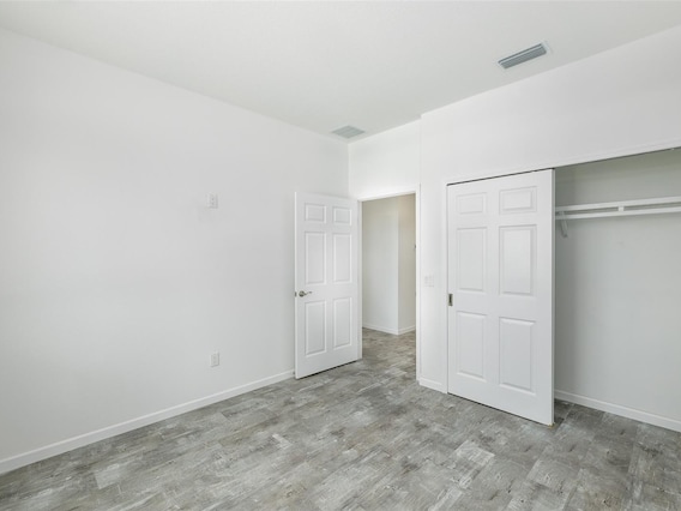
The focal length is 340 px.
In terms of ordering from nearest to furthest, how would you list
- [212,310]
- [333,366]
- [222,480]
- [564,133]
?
[222,480], [564,133], [212,310], [333,366]

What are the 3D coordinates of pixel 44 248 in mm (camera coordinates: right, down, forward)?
(-2120, -47, 2541)

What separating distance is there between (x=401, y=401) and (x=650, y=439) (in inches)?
77.0

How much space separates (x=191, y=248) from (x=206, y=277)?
1.03ft

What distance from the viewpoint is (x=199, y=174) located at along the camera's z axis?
10.8 ft

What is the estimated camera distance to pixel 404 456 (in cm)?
239

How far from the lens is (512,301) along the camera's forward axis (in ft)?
9.61

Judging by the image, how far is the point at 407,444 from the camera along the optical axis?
2537 millimetres

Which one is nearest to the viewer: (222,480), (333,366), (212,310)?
(222,480)

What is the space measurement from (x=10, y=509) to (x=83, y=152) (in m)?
2.35

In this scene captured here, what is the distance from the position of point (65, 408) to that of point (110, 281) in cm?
97

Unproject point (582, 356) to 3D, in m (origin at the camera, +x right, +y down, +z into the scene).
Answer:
(2.28, 0.95, 3.05)

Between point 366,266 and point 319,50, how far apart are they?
434 centimetres

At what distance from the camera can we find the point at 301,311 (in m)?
3.94

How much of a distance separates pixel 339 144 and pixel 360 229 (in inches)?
46.1

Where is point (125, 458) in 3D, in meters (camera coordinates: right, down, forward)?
(-1.54, 1.47, 2.51)

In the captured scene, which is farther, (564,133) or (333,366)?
(333,366)

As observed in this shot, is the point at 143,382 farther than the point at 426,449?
Yes

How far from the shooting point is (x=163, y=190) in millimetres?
3079

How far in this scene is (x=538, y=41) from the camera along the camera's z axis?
2.33 metres

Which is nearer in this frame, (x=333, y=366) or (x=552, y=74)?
(x=552, y=74)

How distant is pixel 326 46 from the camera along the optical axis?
2462mm

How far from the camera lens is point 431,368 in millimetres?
3555
